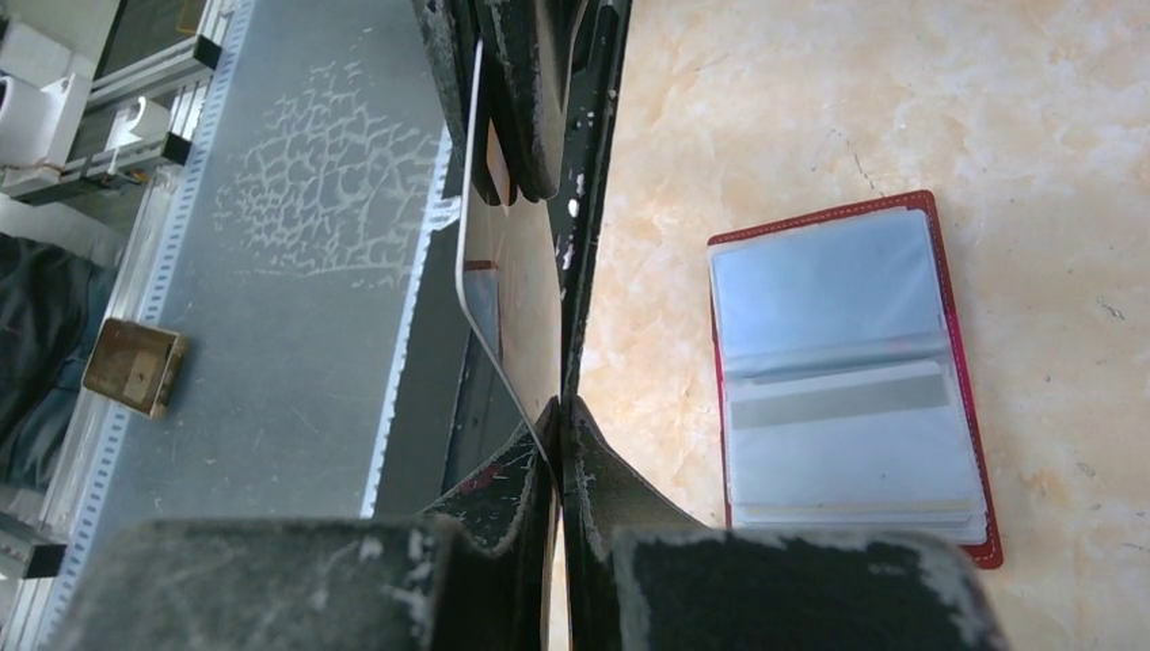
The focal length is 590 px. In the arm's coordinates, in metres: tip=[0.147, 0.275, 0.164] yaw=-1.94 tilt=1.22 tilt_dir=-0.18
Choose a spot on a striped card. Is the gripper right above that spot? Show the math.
Striped card: pixel (842, 400)
Spot straight below the gripper: (717, 459)
Offset right in the image: about 0.060 m
Offset up in the image: about 0.020 m
Image right, in the arm's axes = (cos(yaw), sin(yaw)) = (cos(-1.94), sin(-1.94)) = (-0.361, -0.933)
Image up, in the arm's axes = (-sin(yaw), cos(yaw)) = (0.933, -0.361)
Move = offset right * image right + offset up * image up = 0.060 * (-0.361, -0.933) + 0.020 * (0.933, -0.361) = (-0.003, -0.063) m
Goal = tip + move = (0.147, 0.275) + (-0.003, -0.063) = (0.144, 0.212) m
Length of the move = sqrt((-0.003)^2 + (-0.063)^2) = 0.063 m
Lined up (within 0.02 m)? 0.063 >= 0.02, so no
